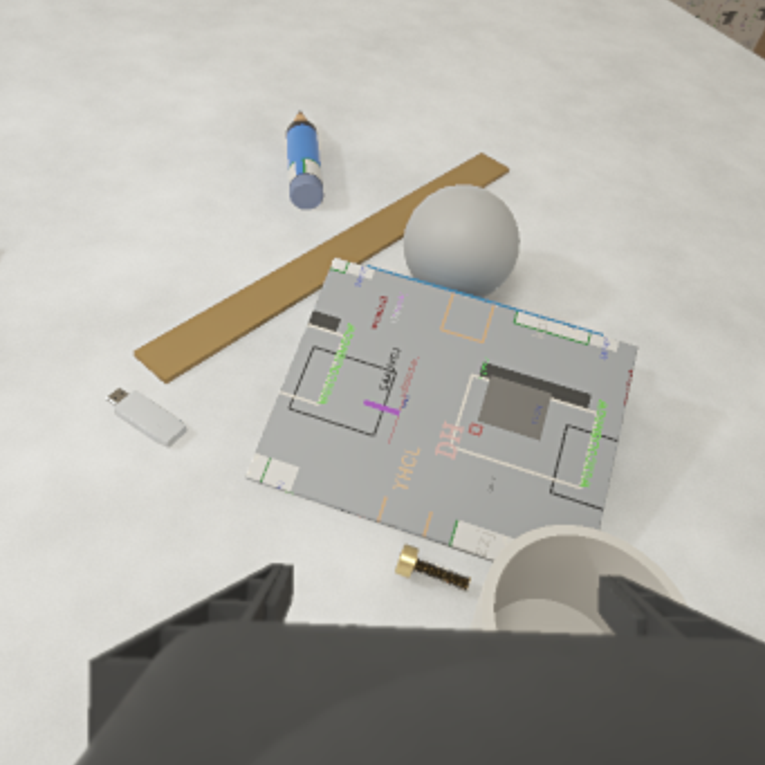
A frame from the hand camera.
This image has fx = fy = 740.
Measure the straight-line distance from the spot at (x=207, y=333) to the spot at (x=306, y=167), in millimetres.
126 mm

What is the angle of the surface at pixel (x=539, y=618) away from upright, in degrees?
90°

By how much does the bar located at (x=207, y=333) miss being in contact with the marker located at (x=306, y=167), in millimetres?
24 mm

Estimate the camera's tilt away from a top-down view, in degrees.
42°

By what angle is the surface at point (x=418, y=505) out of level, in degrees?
20°

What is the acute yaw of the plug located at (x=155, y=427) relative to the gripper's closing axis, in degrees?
31°

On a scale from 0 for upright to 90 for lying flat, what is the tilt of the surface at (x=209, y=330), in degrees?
90°

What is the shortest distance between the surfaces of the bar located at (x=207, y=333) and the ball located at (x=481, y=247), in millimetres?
21 mm

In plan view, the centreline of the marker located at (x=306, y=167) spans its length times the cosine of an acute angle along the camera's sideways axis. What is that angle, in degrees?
83°

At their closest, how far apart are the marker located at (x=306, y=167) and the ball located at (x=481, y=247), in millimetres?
62 mm

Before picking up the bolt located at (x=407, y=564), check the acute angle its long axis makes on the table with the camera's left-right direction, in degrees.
19°

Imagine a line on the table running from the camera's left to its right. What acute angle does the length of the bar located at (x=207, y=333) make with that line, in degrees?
48°

